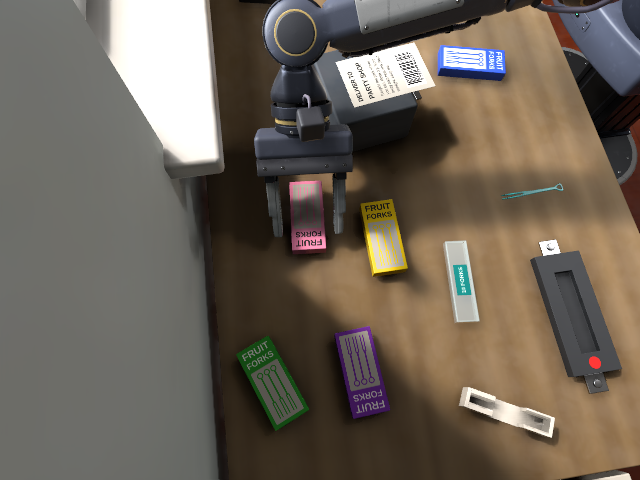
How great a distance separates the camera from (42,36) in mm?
252

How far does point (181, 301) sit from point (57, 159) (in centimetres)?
23.8

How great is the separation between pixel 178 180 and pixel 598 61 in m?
0.740

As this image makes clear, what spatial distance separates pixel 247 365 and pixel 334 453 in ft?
0.463

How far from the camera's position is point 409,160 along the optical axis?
629 mm

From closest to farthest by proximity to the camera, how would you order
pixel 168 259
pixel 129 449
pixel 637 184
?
pixel 129 449, pixel 168 259, pixel 637 184

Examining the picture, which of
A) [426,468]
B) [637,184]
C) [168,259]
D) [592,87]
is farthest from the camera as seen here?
[637,184]

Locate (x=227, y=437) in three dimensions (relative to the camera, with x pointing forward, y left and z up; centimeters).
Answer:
(50.7, 10.7, -22.8)

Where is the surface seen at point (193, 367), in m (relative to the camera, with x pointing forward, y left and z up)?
(0.470, 0.136, -0.137)

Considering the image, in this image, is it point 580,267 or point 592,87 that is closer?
point 580,267

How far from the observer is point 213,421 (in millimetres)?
524

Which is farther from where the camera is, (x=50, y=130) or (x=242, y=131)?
(x=242, y=131)

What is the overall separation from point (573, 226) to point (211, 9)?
647 millimetres

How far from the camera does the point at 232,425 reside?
1.679 ft

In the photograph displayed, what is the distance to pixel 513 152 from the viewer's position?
63.4 cm

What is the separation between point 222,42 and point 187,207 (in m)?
0.312

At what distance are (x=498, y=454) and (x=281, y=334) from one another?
0.287 metres

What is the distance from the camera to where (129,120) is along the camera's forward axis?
380 millimetres

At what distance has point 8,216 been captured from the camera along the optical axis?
19.9 cm

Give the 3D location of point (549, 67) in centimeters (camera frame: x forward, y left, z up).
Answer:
(68.5, -35.8, 26.9)

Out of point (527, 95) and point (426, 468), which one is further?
point (527, 95)

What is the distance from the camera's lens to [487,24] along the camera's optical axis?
0.713 metres

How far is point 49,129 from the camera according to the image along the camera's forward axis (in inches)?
9.67
